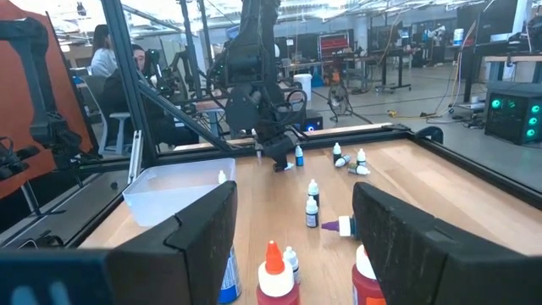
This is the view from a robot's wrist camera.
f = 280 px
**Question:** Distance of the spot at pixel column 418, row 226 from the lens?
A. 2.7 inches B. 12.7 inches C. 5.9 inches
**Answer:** A

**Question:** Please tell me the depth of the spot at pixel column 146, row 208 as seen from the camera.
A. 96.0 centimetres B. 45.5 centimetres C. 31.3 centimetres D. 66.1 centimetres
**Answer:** B

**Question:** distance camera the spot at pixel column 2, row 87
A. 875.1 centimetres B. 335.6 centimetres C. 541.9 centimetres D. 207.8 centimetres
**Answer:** D

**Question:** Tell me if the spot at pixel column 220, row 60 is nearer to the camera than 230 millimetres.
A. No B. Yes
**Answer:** A

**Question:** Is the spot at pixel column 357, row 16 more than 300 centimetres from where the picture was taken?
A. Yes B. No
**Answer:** A

